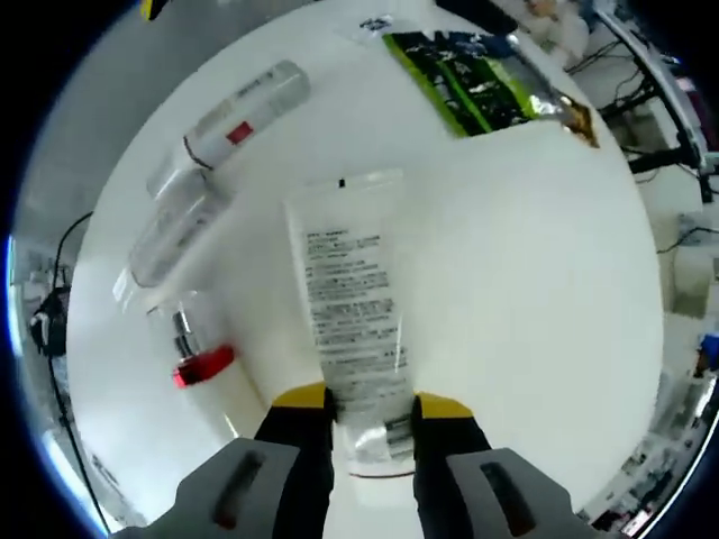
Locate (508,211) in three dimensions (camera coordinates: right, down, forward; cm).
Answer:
(8.7, -4.5, 13.3)

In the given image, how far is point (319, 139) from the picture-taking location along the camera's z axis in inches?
4.84

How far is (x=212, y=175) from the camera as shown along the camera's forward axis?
0.394 feet

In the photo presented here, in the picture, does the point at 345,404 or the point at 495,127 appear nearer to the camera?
the point at 345,404

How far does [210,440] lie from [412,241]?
0.752ft

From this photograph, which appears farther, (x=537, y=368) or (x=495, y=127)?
(x=537, y=368)

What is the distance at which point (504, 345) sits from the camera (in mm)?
140

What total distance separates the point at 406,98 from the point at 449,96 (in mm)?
31

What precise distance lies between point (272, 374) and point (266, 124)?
0.161 meters

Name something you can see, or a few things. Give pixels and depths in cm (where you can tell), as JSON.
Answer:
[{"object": "green foil packet", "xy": [478, 80]}, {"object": "red cap", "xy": [206, 368], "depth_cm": 9.8}, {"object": "white squeeze tube", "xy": [351, 326], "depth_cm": 9.5}, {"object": "white table", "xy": [539, 291], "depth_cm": 13.9}]

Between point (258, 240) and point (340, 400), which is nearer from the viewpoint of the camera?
point (340, 400)

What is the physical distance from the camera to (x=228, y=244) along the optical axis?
4.93 inches

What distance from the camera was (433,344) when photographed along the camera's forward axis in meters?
0.137

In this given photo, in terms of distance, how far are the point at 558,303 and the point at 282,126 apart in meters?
0.231

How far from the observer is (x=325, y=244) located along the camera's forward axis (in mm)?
98

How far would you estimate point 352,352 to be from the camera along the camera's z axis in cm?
9.5

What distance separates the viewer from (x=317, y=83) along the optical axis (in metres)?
0.119

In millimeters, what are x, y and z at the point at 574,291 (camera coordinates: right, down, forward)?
(161, 8, 141)
